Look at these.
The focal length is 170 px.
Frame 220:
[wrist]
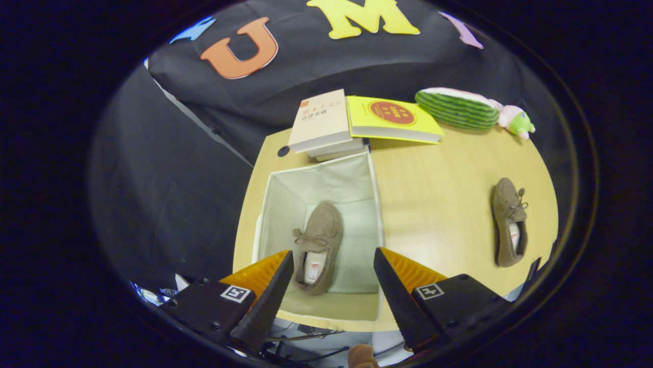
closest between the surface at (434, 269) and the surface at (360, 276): surface at (434, 269)
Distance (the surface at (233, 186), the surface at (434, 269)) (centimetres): 95.3
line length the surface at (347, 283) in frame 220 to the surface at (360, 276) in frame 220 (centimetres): 3.7
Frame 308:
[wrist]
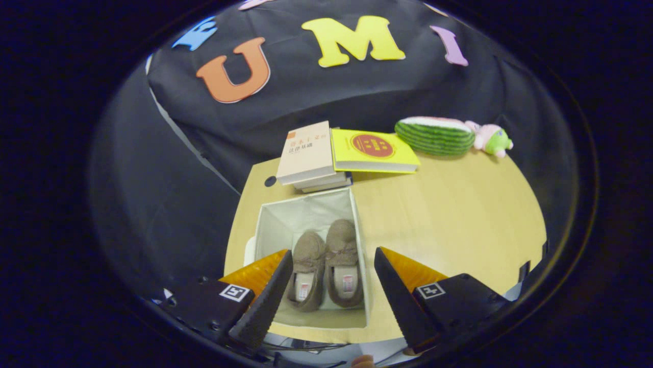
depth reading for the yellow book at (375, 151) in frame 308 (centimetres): 47.8
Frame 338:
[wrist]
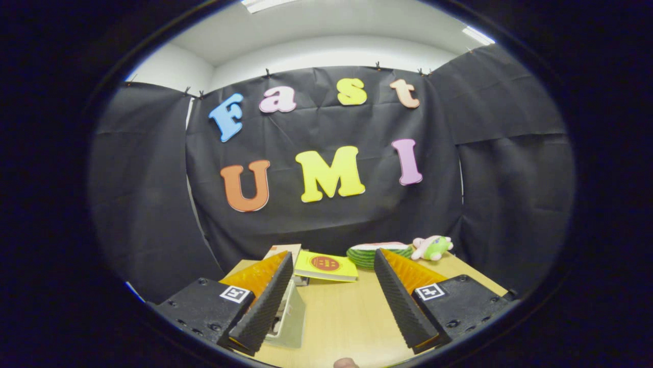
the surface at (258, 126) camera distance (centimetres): 94.2
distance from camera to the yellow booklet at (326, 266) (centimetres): 66.6
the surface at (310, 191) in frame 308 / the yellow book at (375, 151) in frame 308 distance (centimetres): 25.3
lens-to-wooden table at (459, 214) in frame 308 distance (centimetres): 35.1
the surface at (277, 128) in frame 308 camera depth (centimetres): 67.0
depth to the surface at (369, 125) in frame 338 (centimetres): 95.6
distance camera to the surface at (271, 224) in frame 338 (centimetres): 93.1
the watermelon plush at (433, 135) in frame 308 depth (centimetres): 42.9
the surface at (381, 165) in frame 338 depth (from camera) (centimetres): 95.7
